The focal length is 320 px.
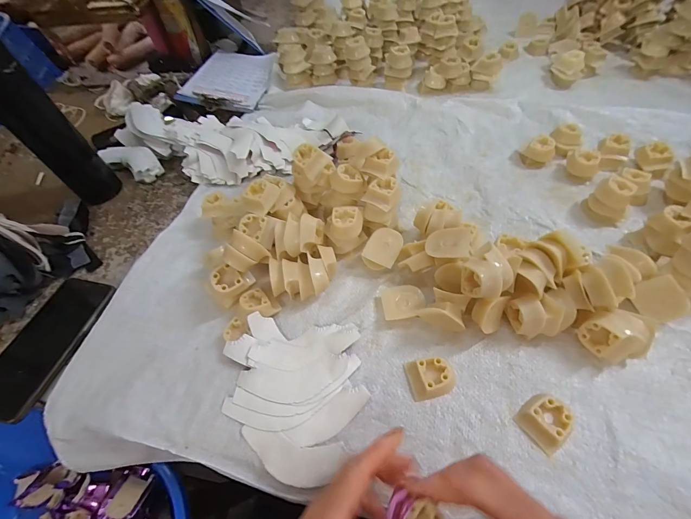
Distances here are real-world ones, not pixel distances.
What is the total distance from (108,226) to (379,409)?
1.574 ft

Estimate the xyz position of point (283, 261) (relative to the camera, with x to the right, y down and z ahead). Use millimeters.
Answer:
(-70, 3, 366)

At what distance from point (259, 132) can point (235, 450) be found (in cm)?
45.3

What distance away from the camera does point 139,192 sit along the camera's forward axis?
0.53 meters

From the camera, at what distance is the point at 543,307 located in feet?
1.01

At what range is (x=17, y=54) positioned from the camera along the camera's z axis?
1675mm

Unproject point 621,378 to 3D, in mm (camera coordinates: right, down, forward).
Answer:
(266, 115, 308)

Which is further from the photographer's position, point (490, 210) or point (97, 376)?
point (490, 210)

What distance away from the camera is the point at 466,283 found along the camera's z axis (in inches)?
12.50

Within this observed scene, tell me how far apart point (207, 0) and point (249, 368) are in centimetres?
78.6

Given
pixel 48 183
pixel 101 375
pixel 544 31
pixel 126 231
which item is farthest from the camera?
pixel 544 31

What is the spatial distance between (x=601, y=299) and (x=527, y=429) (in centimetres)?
13.7

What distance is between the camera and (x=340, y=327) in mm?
356

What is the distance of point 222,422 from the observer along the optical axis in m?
0.31

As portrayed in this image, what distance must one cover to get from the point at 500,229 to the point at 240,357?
1.162ft

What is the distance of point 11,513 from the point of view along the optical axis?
498 millimetres

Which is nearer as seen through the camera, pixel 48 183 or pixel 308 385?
pixel 308 385

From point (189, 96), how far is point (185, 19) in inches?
8.20

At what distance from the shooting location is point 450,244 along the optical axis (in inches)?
13.71

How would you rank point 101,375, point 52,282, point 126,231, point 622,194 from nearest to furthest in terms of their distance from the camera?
point 101,375 → point 622,194 → point 52,282 → point 126,231

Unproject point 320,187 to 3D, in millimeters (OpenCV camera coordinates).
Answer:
(-32, -94, 417)

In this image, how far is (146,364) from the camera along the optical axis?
349 mm

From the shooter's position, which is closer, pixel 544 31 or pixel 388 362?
pixel 388 362
